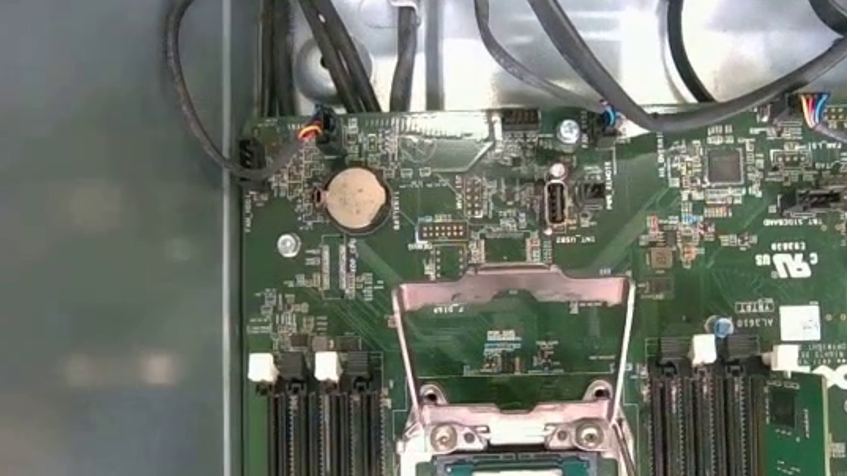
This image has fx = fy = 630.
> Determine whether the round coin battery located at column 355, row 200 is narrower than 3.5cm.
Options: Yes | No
Yes
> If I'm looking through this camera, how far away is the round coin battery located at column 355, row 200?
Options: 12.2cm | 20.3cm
20.3cm
